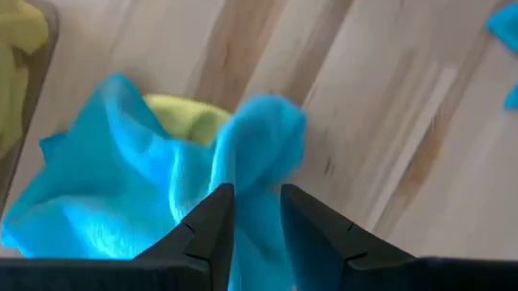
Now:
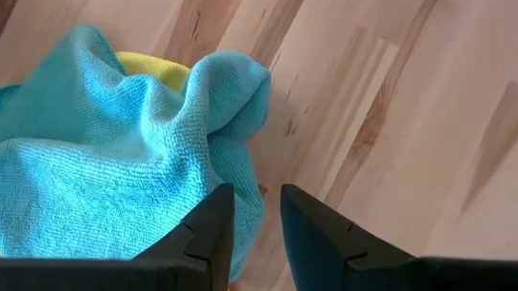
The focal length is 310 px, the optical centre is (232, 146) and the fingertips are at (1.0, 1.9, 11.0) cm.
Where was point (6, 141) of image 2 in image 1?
[54, 199]
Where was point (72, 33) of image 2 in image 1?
[104, 89]
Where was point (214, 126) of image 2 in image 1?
[244, 184]
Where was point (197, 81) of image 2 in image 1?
[225, 144]
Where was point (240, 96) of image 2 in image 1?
[271, 150]
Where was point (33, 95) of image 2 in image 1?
[75, 147]
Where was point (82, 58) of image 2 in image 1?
[114, 120]
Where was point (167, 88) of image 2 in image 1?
[196, 148]
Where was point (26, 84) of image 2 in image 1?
[68, 135]
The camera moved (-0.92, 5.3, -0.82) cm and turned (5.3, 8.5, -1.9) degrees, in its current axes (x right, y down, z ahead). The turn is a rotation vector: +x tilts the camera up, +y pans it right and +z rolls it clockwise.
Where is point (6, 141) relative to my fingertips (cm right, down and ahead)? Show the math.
Match in image 1: (54, 199)
Lens distortion: small
Corrected for the turn = (54, 199) rotated by (-5.3, -8.5, 1.9) degrees = (-21, 229)
Parallax in y = 229 - 141 = 88 px
Pixels from centre = 229 - 146 = 83 px
Depth = (focal length · move down - pixels from centre · move ahead) / parallax = (310 · 5.3 - 83 · (-0.82)) / 88 = (1643 - (-68.06)) / 88 = 1711.06 / 88 = 19.4 cm
Right of the camera ≈ -14.4 cm
Down from the camera ≈ -0.3 cm
Offset = (right, down, depth) - fingertips = (-14.4, -0.3, 19.4) - (1.0, 1.9, 11.0) = (-15.4, -2.2, 8.4) cm
Is that point where the fingertips would close? no
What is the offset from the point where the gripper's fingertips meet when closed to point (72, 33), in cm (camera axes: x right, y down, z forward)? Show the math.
Match in image 1: (104, 89)
Lens distortion: small
Corrected for the turn = (104, 89) rotated by (-5.3, -8.5, 1.9) degrees = (50, 110)
Parallax in y = 110 - 33 = 77 px
Pixels from centre = 110 - 146 = -36 px
Depth = (focal length · move down - pixels from centre · move ahead) / parallax = (310 · 5.3 - (-36) · (-0.82)) / 77 = (1643 - 29.52) / 77 = 1613.48 / 77 = 21.0 cm
Right of the camera = (x - centre x) · depth / focal length = (72 - 232) · 21.0 / 310 = -10.8 cm
Down from the camera = (y - centre y) · depth / focal length = (33 - 146) · 21.0 / 310 = -7.7 cm
Offset = (right, down, depth) - fingertips = (-10.8, -7.7, 21.0) - (1.0, 1.9, 11.0) = (-11.8, -9.6, 10.0) cm
Is that point where the fingertips would close? no
